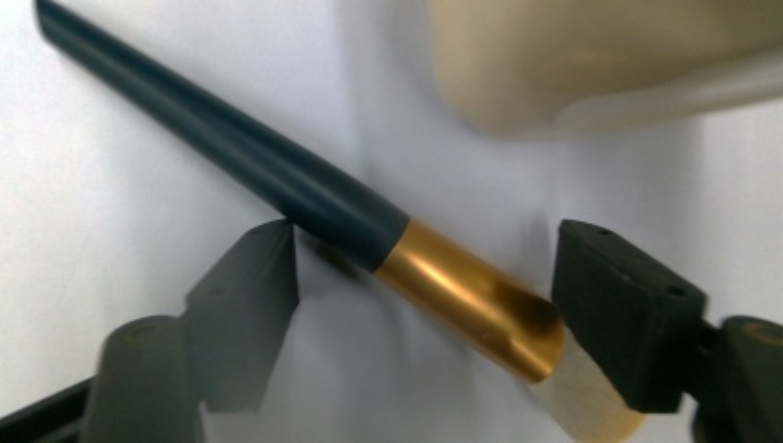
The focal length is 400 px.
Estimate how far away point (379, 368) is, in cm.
10.8
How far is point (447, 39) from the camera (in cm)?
9.2
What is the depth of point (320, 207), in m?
0.090
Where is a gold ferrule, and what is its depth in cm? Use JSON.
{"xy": [505, 318], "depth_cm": 8.1}
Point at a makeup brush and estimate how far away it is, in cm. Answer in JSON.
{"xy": [479, 301], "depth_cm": 8.1}
